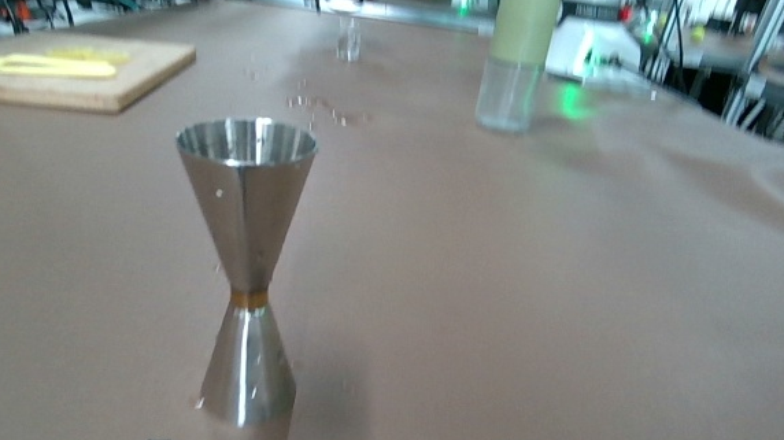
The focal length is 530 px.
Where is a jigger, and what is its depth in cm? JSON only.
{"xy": [246, 165], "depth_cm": 15.7}
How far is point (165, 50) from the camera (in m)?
0.790
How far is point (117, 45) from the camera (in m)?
0.771
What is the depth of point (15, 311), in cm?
26.0
